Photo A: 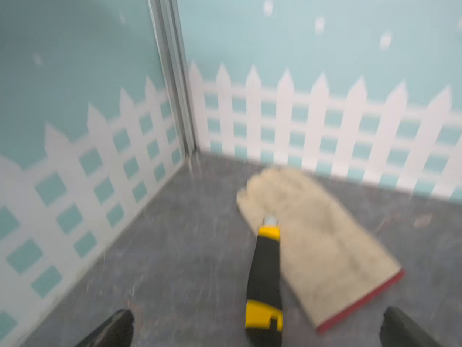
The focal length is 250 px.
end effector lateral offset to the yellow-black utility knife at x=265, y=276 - right: 1.2 centimeters
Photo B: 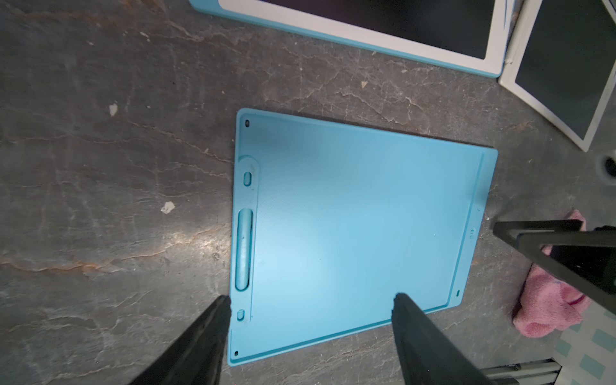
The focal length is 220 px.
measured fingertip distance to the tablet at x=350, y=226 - 10.9 centimeters
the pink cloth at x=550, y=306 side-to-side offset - right: 35.7 centimeters
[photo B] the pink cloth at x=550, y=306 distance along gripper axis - 14.8 centimeters
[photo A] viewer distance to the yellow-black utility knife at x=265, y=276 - 28.0 centimeters
